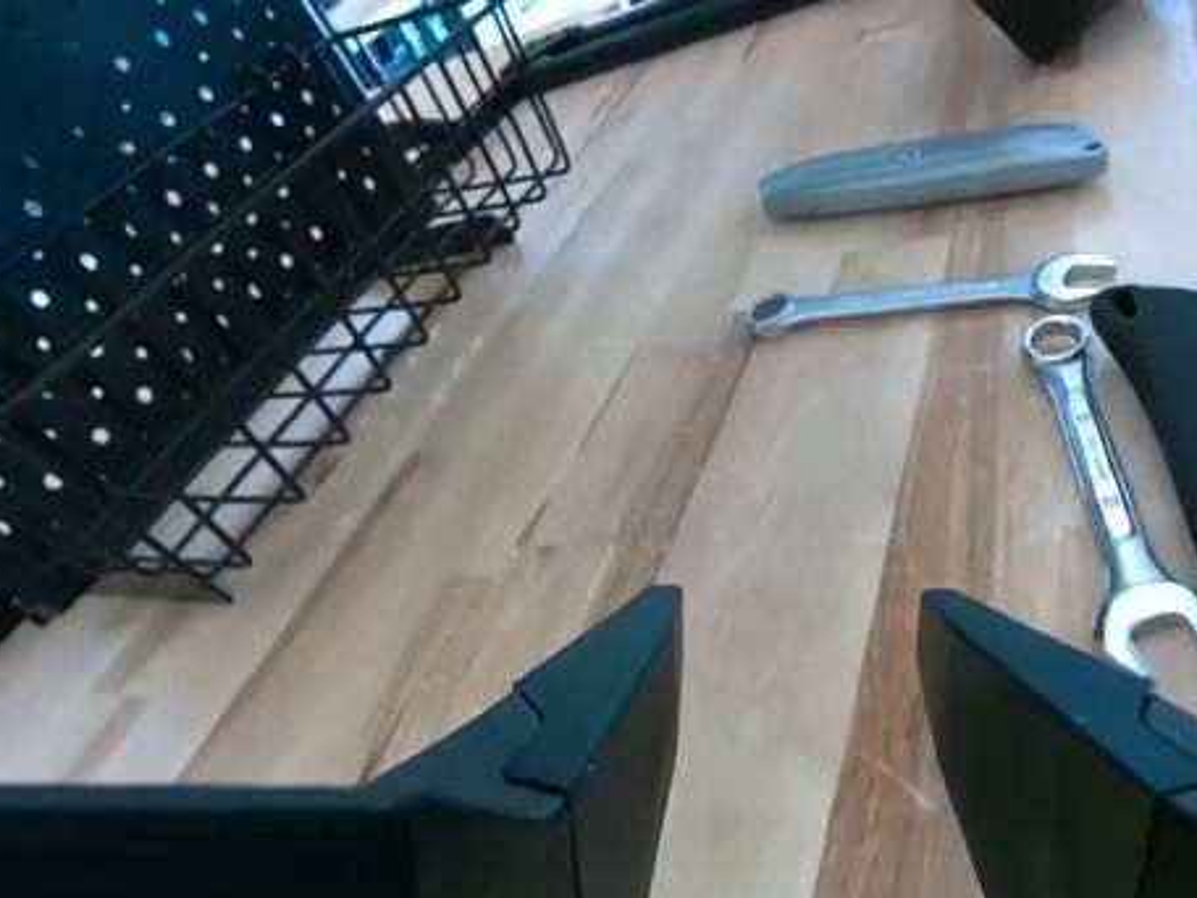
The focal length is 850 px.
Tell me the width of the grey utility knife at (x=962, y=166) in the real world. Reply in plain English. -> 1.1 in or so.
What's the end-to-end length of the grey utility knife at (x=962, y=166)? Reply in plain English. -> About 5.5 in, I think.
